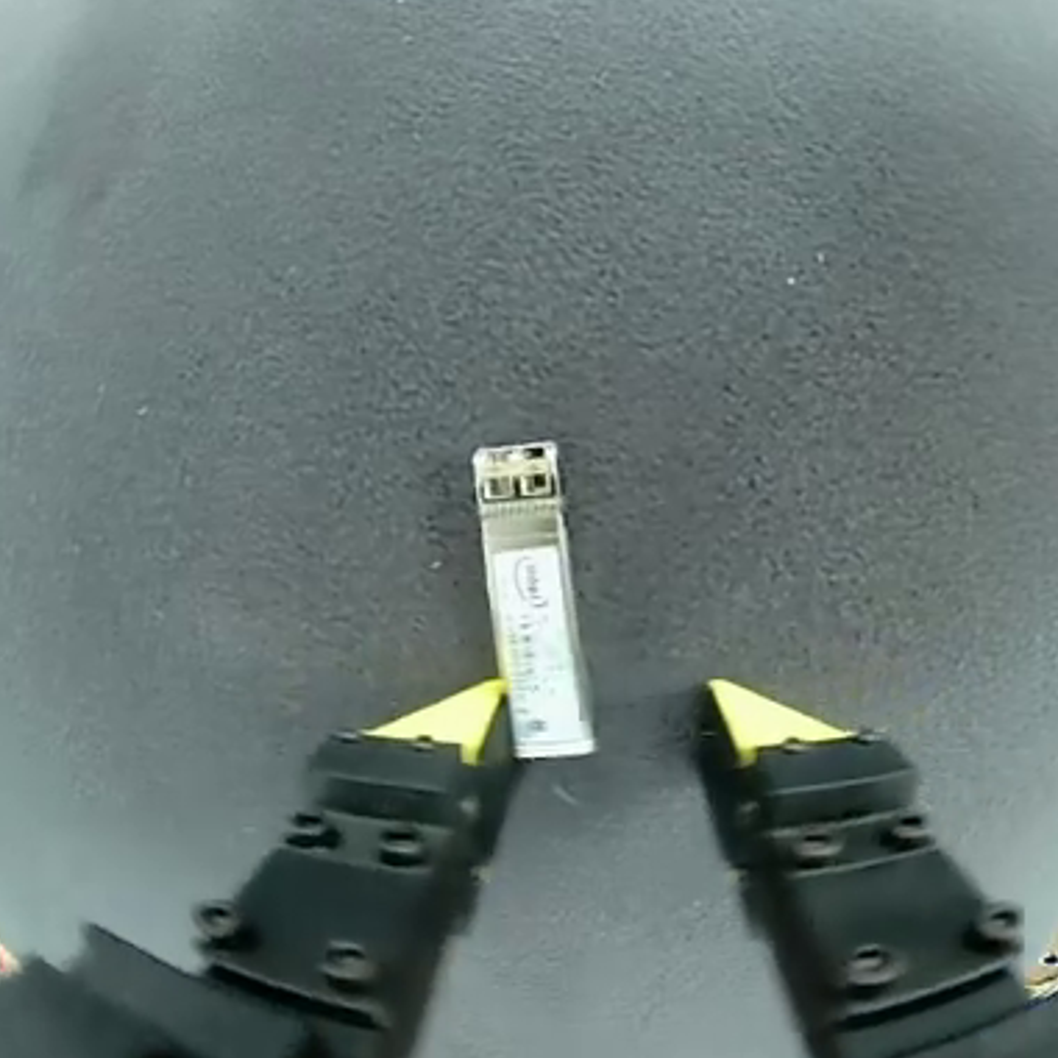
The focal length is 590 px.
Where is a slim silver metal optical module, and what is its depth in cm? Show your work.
Location: (519, 494)
Opposite edges: (490, 606), (573, 596)
Span in the image = sqrt((573 - 490)^2 + (606 - 596)^2) = 84 px
Actual span: about 1.4 cm
Depth = focal length * actual span / span in the image = 590 * 1.4 / 84 = 9.8 cm
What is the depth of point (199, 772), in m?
0.095
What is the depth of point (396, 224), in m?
0.102
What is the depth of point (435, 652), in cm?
9.8
